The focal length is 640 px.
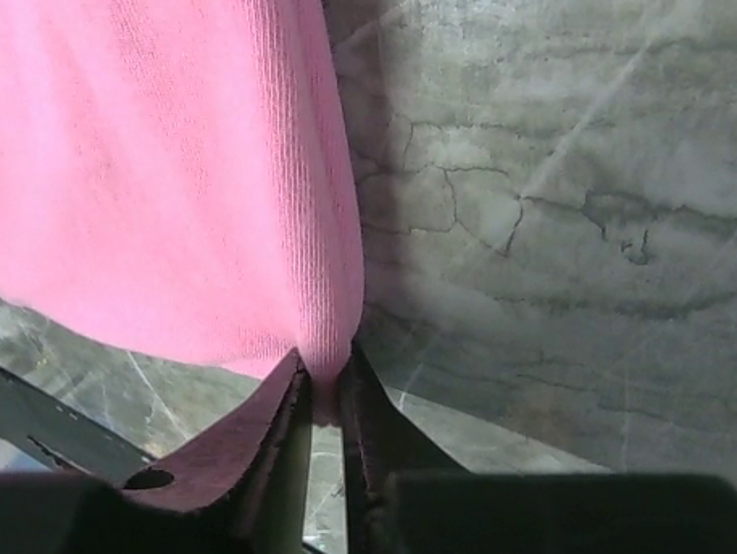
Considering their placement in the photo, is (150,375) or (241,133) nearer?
(241,133)

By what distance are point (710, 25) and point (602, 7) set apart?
1.2cm

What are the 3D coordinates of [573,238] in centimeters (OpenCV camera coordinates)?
(3.1, -0.6, 9.6)

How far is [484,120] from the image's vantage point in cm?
9.1

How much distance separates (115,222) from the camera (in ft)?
0.492

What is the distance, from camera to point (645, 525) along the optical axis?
0.106 feet

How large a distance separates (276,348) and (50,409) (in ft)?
0.817

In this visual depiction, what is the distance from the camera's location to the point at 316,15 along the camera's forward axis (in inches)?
3.59

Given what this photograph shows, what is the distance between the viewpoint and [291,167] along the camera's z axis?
101mm

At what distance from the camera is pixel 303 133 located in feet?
0.324

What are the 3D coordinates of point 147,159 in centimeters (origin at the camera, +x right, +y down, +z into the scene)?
(-4.5, -2.4, 12.7)

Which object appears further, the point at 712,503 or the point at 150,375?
the point at 150,375

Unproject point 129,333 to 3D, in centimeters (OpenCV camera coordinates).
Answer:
(-7.1, 1.7, 18.5)

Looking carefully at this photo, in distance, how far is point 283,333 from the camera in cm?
14.1

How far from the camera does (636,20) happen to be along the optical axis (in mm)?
73

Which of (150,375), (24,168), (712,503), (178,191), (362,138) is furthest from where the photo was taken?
(150,375)

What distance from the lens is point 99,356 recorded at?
9.58 inches

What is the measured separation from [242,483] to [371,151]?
0.187ft

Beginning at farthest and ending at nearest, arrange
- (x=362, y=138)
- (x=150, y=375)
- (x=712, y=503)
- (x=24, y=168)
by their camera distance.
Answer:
(x=150, y=375) > (x=24, y=168) > (x=362, y=138) > (x=712, y=503)

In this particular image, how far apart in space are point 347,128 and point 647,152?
0.152 ft

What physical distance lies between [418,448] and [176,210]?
7.6cm
